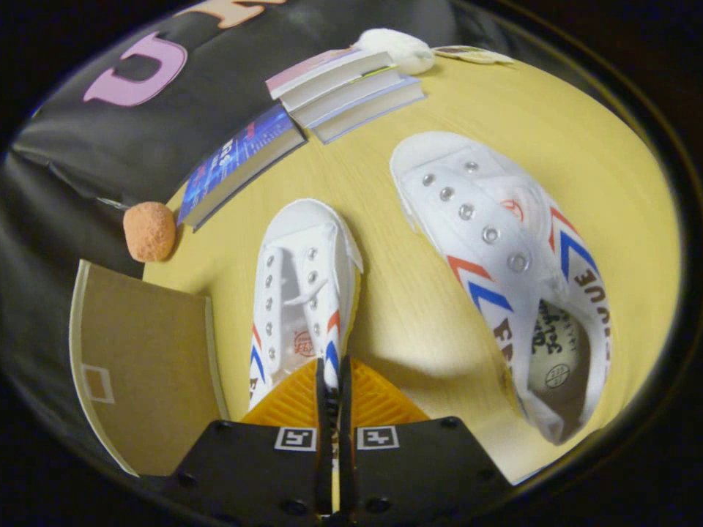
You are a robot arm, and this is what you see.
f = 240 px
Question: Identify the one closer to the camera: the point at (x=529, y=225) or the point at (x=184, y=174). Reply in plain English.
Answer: Of the point at (x=529, y=225) and the point at (x=184, y=174), the one in front from the camera's view is the point at (x=529, y=225).

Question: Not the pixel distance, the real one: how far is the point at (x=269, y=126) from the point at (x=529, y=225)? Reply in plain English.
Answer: The point at (x=269, y=126) and the point at (x=529, y=225) are 368 mm apart.

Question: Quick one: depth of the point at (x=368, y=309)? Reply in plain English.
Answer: The point at (x=368, y=309) is at a depth of 175 mm.

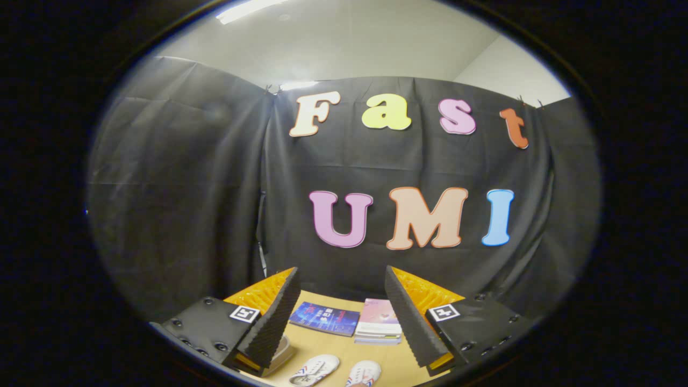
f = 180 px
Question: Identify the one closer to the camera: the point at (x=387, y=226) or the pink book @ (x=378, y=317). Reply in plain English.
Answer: Of the point at (x=387, y=226) and the pink book @ (x=378, y=317), the one in front from the camera's view is the pink book @ (x=378, y=317).

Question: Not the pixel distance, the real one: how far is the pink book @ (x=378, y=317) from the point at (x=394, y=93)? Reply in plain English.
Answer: The pink book @ (x=378, y=317) and the point at (x=394, y=93) are 1145 mm apart.

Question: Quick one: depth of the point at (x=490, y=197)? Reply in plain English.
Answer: The point at (x=490, y=197) is at a depth of 595 mm.

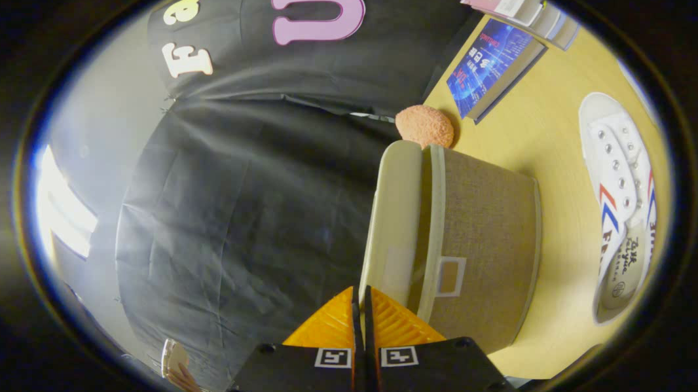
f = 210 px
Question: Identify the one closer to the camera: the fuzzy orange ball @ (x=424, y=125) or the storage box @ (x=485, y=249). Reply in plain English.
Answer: Of the fuzzy orange ball @ (x=424, y=125) and the storage box @ (x=485, y=249), the one in front from the camera's view is the storage box.

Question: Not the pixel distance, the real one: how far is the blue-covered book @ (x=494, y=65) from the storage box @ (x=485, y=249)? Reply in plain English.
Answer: The blue-covered book @ (x=494, y=65) and the storage box @ (x=485, y=249) are 354 mm apart.

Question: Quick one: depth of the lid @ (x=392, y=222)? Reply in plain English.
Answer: The lid @ (x=392, y=222) is at a depth of 147 mm.

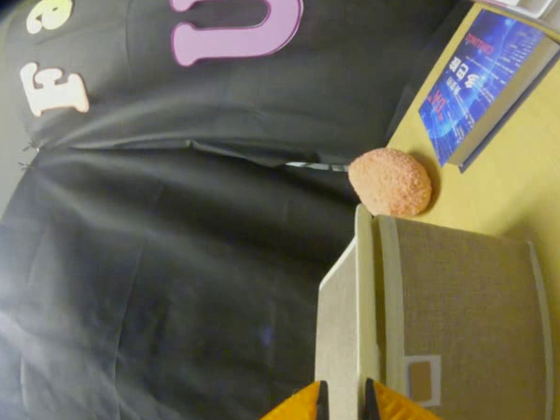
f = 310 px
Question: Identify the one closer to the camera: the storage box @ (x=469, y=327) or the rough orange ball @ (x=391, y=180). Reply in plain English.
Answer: Of the storage box @ (x=469, y=327) and the rough orange ball @ (x=391, y=180), the one in front from the camera's view is the storage box.

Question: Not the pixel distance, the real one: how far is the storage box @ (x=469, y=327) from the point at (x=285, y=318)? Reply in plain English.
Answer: The storage box @ (x=469, y=327) and the point at (x=285, y=318) are 525 mm apart.

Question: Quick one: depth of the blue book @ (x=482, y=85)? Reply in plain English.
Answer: The blue book @ (x=482, y=85) is at a depth of 293 mm.

